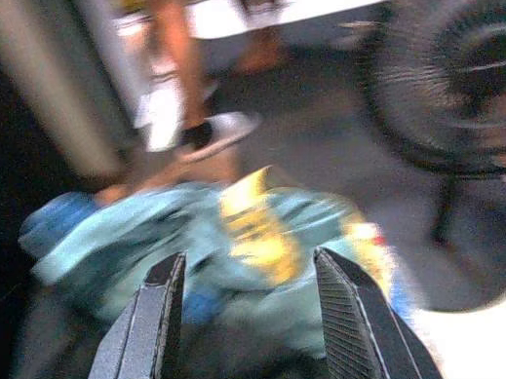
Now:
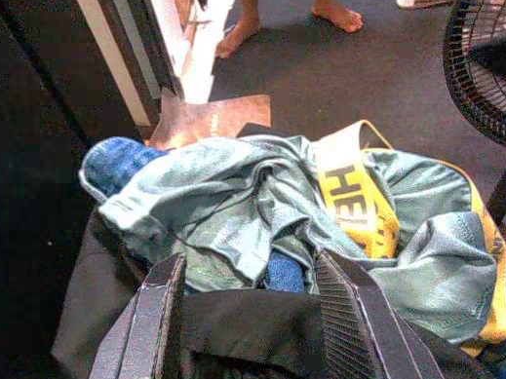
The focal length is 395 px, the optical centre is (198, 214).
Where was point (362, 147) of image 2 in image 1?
[258, 193]
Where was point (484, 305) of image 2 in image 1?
hidden
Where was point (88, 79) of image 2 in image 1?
[37, 149]
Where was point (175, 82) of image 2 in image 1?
[138, 132]
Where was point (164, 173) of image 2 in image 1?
[94, 229]
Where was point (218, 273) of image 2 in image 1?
hidden
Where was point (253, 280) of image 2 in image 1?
hidden
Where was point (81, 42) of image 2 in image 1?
[29, 119]
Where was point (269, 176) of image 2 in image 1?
[185, 224]
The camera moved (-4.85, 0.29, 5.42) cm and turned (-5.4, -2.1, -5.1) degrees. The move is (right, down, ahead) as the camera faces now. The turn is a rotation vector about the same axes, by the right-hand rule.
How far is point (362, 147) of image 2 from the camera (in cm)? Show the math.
Match in image 1: (258, 193)
Lens distortion: small
Corrected for the turn = (258, 193) rotated by (5.4, 2.1, 5.1) degrees = (277, 161)
Disparity in x = 277 − 362 = -85 px
Pixels from centre = 277 − 198 = 79 px
Depth = (focal length × move right − pixels from centre × move ahead) ÷ disparity = (395 × (-4.85) − 79 × 5.42) ÷ (-85) = (-1915.75 − 428.18) ÷ (-85) = -2343.93 ÷ (-85) = 27.6 cm
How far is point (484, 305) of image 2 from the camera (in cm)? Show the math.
Match in image 1: hidden, so can't triangulate
Depth ≈ 22.9 cm
